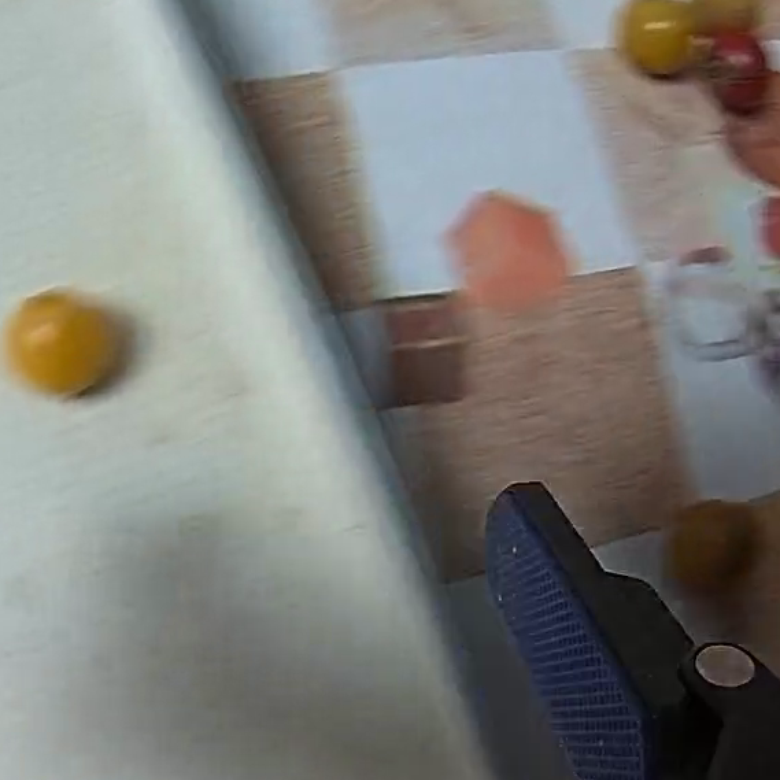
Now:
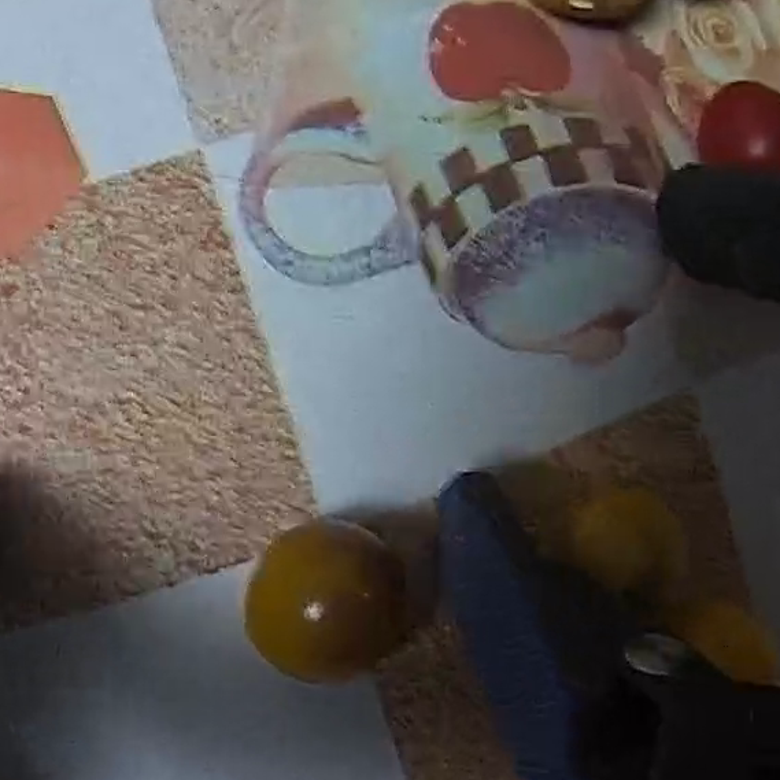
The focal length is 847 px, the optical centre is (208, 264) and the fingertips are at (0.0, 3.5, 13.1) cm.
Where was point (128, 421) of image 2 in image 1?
[595, 432]
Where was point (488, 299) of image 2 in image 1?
out of view
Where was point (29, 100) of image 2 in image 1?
[537, 211]
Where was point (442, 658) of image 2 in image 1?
[756, 597]
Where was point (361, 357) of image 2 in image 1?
[720, 408]
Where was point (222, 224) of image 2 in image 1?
[651, 314]
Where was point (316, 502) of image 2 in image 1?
[694, 495]
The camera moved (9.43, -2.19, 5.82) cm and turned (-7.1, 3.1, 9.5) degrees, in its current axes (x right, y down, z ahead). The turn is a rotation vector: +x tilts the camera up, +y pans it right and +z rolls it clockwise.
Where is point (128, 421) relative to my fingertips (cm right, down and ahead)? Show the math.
Same point in image 1: (595, 432)
Lens distortion: too large to triangulate
Depth ≈ 12.6 cm
Right of the camera = (x − centre x) × depth / focal length = (128 − 208) × 12.6 / 847 = -1.2 cm
Down from the camera = (y − centre y) × depth / focal length = (421 − 264) × 12.6 / 847 = 2.3 cm
Offset = (right, down, depth) − fingertips = (-1.2, 2.3, 12.6) − (0.0, 3.5, 13.1) = (-1.2, -1.2, -0.5) cm
Would the fingertips close on that exact spot? maybe
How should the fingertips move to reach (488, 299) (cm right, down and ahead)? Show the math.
Same point in image 1: out of view, so can't triangulate
Depth ≈ 12.9 cm
Right of the camera ≈ 4.4 cm
Down from the camera ≈ 0.6 cm
Offset = (right, down, depth) − fingertips = (4.4, 0.6, 12.9) − (0.0, 3.5, 13.1) = (4.4, -2.9, -0.2) cm
Would the fingertips close on that exact spot? no
